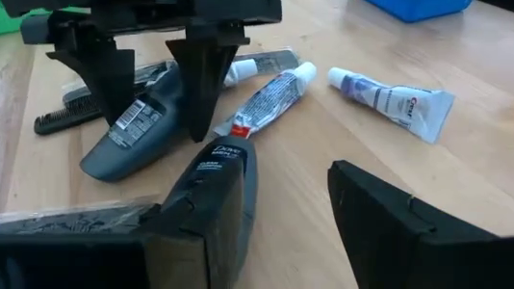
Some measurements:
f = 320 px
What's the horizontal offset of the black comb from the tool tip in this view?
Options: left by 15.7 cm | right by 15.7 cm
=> left by 15.7 cm
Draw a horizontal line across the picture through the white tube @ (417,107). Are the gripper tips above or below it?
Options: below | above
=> below
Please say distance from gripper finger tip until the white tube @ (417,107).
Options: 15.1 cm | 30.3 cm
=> 15.1 cm
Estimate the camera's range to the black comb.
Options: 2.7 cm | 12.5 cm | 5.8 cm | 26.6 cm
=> 26.6 cm
